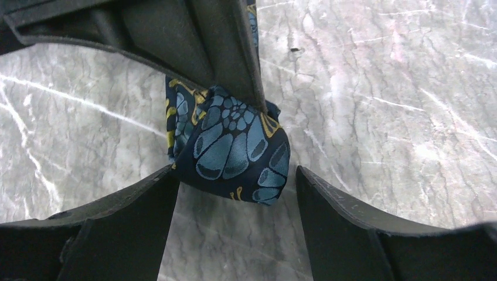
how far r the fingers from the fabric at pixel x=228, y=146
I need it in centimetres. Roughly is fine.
3 centimeters
